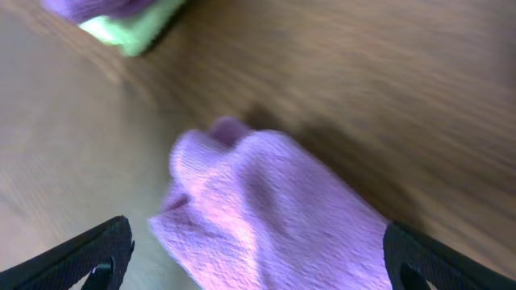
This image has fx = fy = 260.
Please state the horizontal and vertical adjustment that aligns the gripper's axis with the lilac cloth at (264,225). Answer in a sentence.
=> To center the lilac cloth at (264,225) on the tool axis, the gripper moves 4 millimeters right and 23 millimeters down.
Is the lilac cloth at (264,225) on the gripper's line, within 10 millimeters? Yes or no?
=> no
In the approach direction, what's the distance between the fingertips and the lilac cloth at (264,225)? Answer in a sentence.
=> Measured along the approach axis, the fingertips are short of the lilac cloth at (264,225) by 33 millimeters.
